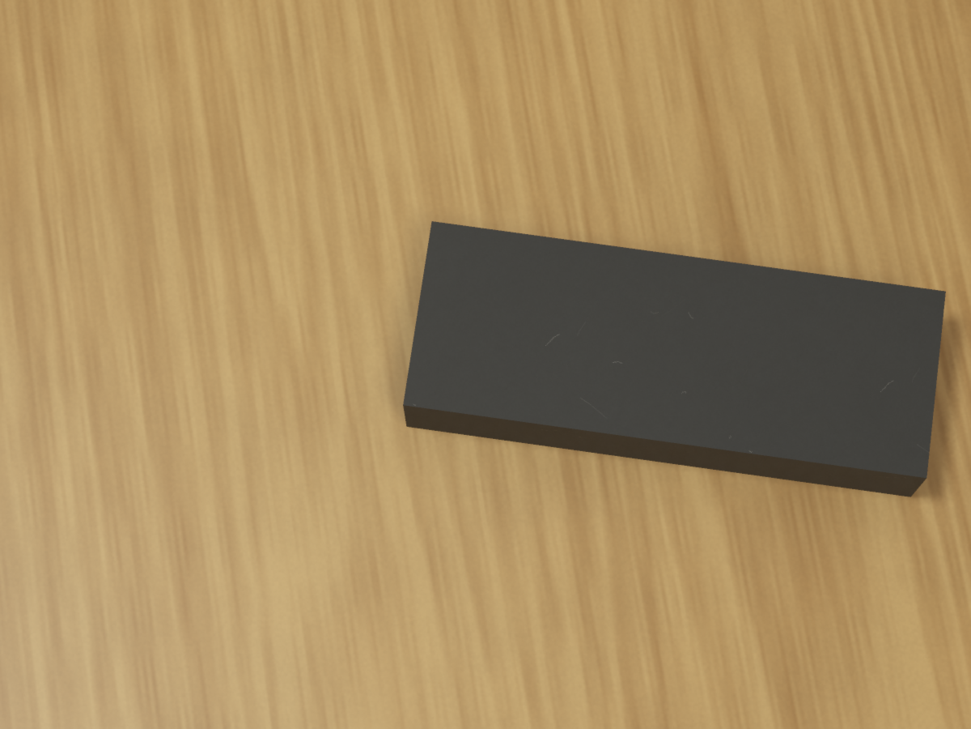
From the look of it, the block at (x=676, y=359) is 44.0cm from the camera.
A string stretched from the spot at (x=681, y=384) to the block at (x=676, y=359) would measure 0.5cm.
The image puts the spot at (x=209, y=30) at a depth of 47.5cm.
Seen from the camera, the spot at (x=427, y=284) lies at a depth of 44.4cm.
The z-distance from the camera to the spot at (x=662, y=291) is 44.4cm.
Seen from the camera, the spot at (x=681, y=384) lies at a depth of 43.9cm.
